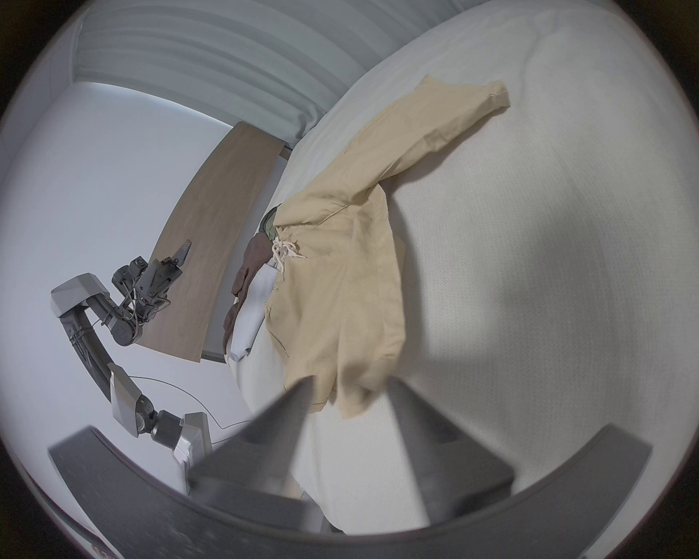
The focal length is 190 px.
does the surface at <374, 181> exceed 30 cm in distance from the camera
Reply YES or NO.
NO
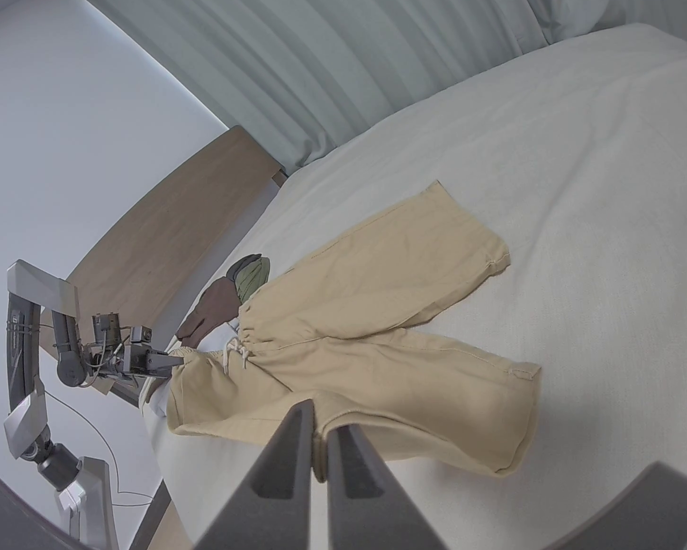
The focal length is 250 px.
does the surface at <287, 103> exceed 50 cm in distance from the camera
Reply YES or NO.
YES
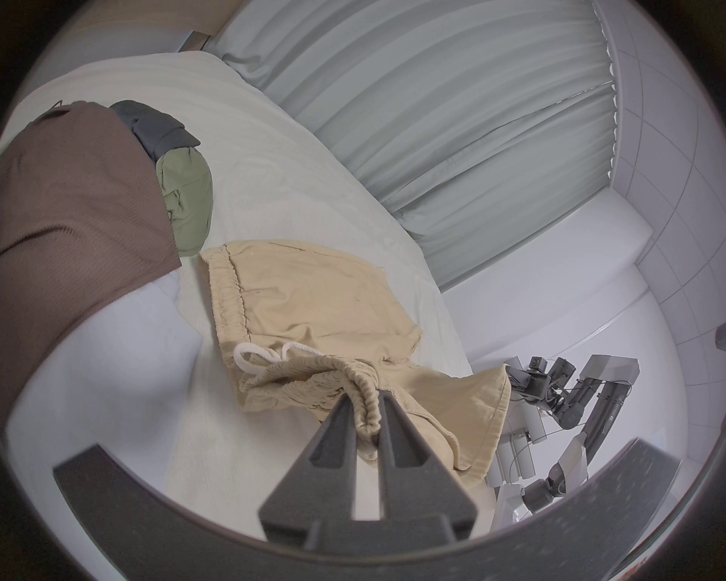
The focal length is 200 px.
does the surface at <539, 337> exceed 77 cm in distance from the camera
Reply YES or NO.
YES
